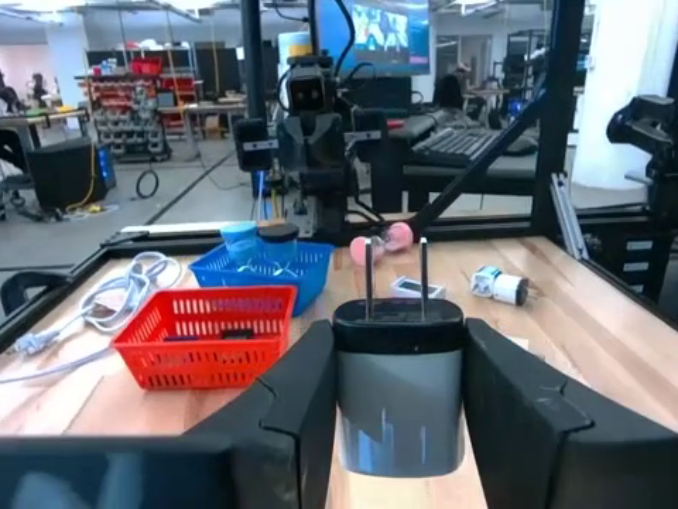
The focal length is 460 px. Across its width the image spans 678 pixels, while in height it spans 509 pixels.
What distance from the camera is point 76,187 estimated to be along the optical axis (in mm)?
4028

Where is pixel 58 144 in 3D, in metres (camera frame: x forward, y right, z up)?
(3.866, -2.323, 0.908)

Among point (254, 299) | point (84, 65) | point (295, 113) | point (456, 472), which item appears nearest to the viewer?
point (456, 472)

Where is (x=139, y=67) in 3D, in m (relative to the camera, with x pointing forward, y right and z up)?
(4.625, -1.988, 1.864)

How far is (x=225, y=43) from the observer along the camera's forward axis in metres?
4.897

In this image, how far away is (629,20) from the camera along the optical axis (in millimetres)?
3401

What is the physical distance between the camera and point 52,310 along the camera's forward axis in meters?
0.585

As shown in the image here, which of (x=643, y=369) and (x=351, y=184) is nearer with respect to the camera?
(x=643, y=369)

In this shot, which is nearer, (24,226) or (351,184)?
(351,184)

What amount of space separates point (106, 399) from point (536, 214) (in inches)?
26.52

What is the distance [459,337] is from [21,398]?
46.8 centimetres

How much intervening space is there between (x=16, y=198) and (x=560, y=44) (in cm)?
461.6

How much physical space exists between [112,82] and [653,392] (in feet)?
17.187

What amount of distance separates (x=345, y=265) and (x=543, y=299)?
10.99 inches

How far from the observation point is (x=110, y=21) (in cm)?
450.0

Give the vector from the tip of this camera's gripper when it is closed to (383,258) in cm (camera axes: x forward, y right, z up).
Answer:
(59.4, 5.4, 1.5)

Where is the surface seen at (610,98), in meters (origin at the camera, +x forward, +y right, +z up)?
(3.604, 2.204, 1.265)

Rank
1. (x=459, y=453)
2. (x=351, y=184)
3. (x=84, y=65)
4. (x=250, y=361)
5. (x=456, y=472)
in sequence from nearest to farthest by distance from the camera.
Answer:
(x=459, y=453), (x=456, y=472), (x=250, y=361), (x=351, y=184), (x=84, y=65)

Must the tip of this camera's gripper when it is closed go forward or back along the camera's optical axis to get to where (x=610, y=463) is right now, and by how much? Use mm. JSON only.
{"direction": "back", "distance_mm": 60}

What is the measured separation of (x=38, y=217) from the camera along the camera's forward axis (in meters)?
3.962

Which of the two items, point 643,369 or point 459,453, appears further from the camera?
point 643,369

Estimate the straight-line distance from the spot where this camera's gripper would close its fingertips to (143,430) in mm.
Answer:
341

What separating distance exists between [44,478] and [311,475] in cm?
4.1

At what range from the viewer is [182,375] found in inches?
16.18

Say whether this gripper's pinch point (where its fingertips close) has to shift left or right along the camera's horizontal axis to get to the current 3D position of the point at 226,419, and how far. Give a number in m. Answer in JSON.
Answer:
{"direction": "left", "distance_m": 0.030}

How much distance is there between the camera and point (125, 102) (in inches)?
185.40

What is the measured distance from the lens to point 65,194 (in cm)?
395.8
